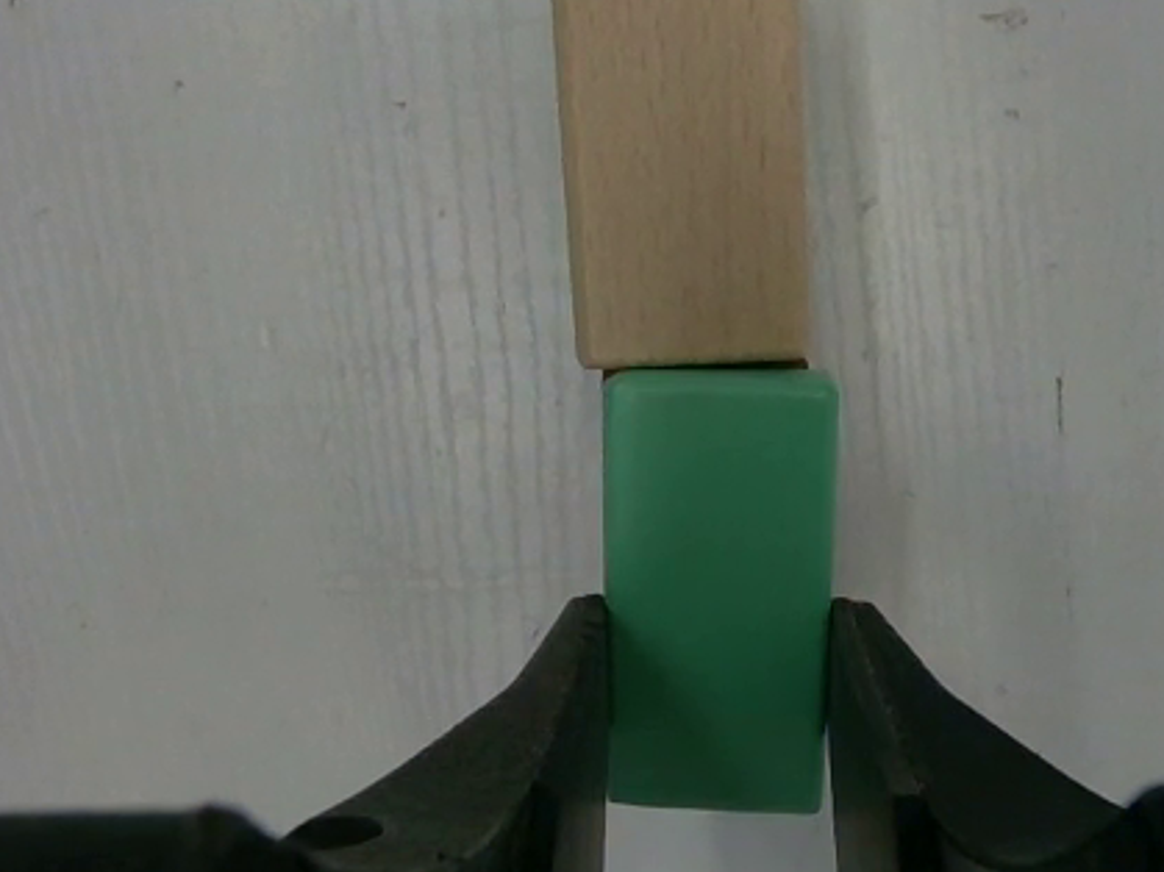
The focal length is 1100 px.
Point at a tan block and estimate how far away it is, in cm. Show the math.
Pixel: (682, 115)
Endpoints: (563, 125), (804, 111)
Size in pixels = √((804 − 563)² + (125 − 111)²) = 241 px
Real size ≈ 2.9 cm
Depth = focal length × real size / size in pixels = 1100 × 2.9 / 241 = 13.2 cm
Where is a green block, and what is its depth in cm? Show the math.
Pixel: (720, 531)
Endpoints: (720, 370), (720, 809)
Size in pixels = 809 − 370 = 439 px
Real size ≈ 5.8 cm
Depth = focal length × real size / size in pixels = 1100 × 5.8 / 439 = 14.5 cm
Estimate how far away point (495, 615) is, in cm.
18.9
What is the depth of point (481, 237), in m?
0.18
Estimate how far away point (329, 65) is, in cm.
17.1
